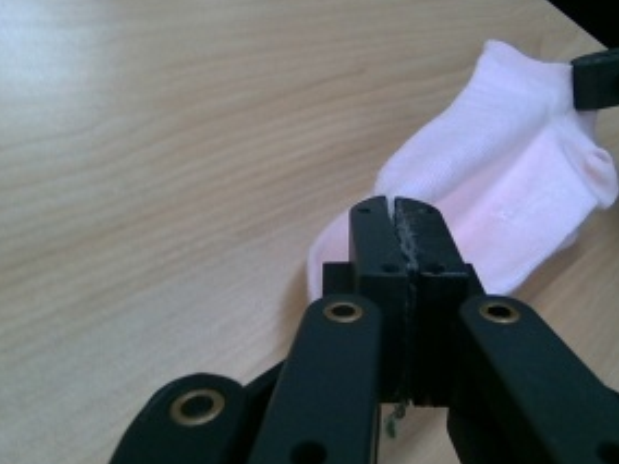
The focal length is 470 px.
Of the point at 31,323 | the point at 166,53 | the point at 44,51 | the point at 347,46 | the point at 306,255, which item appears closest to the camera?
the point at 31,323

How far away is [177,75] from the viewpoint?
0.229m

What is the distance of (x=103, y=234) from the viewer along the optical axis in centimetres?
16.8

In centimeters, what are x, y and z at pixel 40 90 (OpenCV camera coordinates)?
(-10.8, -5.7, 19.8)

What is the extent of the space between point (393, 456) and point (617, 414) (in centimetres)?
11.4

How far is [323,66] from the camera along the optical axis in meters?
0.273

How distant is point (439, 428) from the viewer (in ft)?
0.529

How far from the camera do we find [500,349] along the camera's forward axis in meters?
0.063

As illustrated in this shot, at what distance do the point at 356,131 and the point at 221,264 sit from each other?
11.1 cm

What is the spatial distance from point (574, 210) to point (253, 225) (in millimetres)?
124

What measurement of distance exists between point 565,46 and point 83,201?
0.439m

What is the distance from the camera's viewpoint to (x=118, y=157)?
19.0cm

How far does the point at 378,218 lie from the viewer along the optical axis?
10.1 cm

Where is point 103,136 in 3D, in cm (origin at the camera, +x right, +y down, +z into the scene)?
(-8.1, -3.8, 19.4)

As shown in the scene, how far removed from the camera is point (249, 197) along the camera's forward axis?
0.648 feet

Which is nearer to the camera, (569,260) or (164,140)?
(164,140)

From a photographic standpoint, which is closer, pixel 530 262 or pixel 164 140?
pixel 530 262

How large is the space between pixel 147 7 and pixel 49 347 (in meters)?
0.188

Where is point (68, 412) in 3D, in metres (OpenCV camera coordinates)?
(-0.065, 0.049, 0.133)

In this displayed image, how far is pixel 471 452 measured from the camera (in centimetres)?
7.2

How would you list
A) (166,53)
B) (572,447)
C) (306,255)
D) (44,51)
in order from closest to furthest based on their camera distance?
(572,447) → (306,255) → (44,51) → (166,53)

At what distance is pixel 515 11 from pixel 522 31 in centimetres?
3.9

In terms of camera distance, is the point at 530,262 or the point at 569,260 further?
the point at 569,260
